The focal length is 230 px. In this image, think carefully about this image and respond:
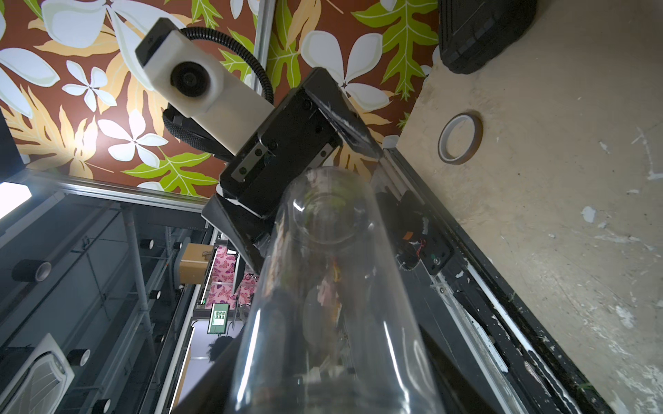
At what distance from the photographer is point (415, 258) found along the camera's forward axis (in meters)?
0.51

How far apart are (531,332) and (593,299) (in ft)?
0.28

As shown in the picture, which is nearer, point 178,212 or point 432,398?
point 432,398

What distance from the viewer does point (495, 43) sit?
383mm

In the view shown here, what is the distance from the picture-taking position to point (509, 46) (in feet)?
1.28

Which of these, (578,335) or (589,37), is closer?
(578,335)

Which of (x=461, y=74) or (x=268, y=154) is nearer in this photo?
(x=268, y=154)

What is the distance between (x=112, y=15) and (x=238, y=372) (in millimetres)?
696

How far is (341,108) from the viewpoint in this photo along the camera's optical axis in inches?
6.01

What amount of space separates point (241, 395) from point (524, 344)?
396mm

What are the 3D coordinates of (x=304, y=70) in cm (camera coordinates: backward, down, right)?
(-58.2, -31.8, -6.4)

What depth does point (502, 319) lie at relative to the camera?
34.0 cm

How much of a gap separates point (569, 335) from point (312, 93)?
374 millimetres

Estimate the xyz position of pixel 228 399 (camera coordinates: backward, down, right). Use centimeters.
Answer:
(-6.3, 4.9, -2.8)

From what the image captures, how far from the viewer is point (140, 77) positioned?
0.53 m

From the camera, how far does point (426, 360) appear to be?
0.07m

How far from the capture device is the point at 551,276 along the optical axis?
0.957 ft

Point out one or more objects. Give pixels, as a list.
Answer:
- jar (337, 305)
